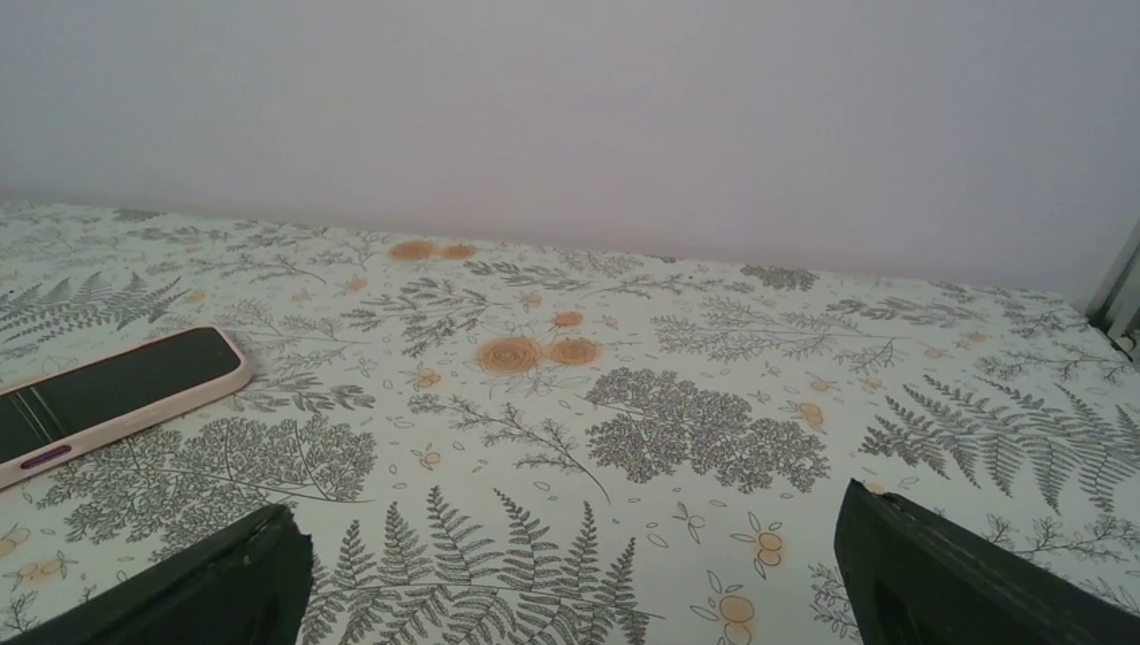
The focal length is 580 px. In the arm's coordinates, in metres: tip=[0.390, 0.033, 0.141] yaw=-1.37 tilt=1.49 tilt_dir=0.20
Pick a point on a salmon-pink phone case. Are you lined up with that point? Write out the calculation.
Salmon-pink phone case: pixel (136, 419)
Spot straight below the gripper: below the picture
Gap right in the picture ~ -0.234 m
Gap up in the picture ~ 0.164 m
Picture right, in the arm's axes = (cos(yaw), sin(yaw)) = (cos(-1.37), sin(-1.37)) = (0.199, -0.980)
Picture up, in the arm's axes = (-sin(yaw), cos(yaw)) = (0.980, 0.199)
Move = gap right * picture right + gap up * picture up = -0.234 * (0.199, -0.980) + 0.164 * (0.980, 0.199) = (0.114, 0.262) m
Goal = tip + move = (0.390, 0.033) + (0.114, 0.262) = (0.504, 0.295) m
Distance to move = sqrt(0.114**2 + 0.262**2) = 0.286 m
Lined up (within 0.02 m)? 0.286 >= 0.02, so no
